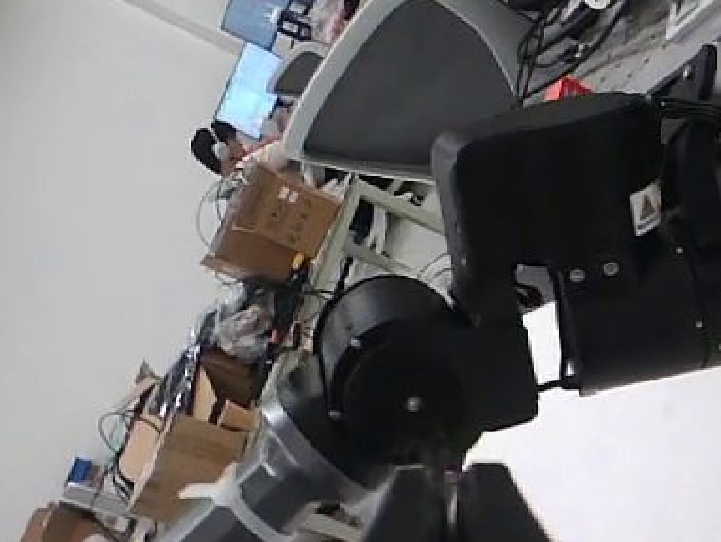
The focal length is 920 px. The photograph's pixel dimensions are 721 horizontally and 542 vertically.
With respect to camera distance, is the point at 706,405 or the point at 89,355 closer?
the point at 706,405

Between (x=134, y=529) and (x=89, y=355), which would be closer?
(x=134, y=529)

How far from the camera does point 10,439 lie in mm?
3638

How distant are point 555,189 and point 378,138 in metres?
1.168

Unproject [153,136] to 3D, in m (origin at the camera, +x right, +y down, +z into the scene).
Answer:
(-0.913, -0.596, 4.201)

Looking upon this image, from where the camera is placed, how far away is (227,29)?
4408mm

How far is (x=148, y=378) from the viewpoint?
320.9 cm

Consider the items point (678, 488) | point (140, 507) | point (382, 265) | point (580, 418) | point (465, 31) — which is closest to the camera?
point (678, 488)

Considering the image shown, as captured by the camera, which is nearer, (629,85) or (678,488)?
(678,488)

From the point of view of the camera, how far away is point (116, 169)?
4095 mm

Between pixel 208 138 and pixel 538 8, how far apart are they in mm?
3354

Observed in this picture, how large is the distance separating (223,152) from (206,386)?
5.923 ft

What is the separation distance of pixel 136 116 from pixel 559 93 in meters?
3.636

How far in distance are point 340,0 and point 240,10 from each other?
2.674ft

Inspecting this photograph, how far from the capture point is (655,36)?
28.43 inches

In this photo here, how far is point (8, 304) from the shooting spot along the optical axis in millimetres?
3785

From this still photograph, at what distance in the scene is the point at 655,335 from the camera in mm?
330

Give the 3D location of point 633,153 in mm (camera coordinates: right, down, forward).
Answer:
(98, -42, 326)

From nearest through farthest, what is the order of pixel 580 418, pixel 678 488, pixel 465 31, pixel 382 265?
pixel 678 488
pixel 580 418
pixel 465 31
pixel 382 265

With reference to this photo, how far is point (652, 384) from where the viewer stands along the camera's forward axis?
0.632 m

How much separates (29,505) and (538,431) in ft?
10.610

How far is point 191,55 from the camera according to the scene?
439.6 cm

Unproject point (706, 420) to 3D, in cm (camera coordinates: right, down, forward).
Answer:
(21.4, 9.2, 55.9)
